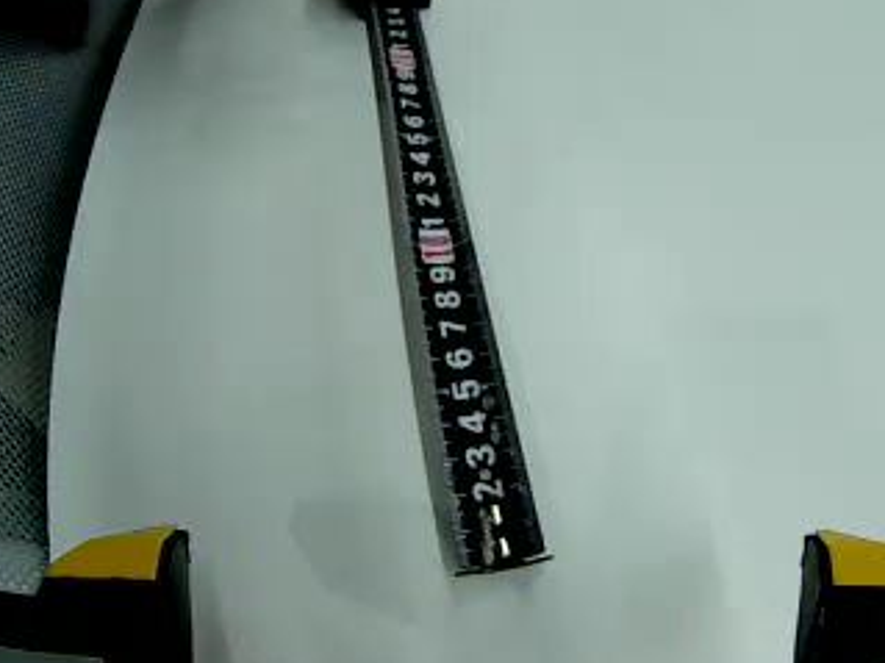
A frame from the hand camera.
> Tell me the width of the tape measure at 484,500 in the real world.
~2.5 centimetres
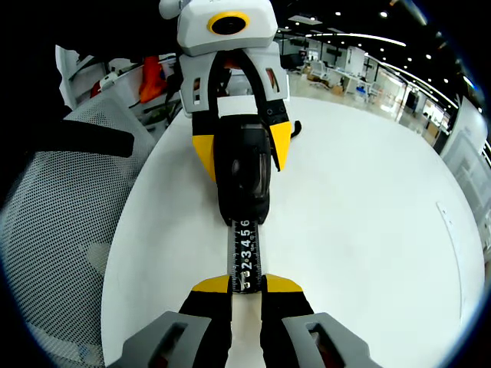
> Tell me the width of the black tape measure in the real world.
~2.1 centimetres
